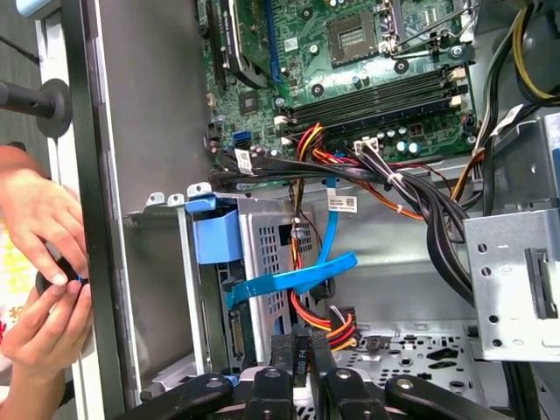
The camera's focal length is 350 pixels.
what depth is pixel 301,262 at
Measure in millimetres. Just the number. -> 274
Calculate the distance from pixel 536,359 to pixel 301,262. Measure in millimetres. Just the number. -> 161
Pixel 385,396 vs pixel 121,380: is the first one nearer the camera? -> yep
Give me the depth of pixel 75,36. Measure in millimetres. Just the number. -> 223
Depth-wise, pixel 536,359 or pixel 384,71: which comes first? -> pixel 536,359
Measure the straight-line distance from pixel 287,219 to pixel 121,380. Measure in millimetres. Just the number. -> 157
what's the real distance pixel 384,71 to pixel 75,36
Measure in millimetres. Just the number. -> 236
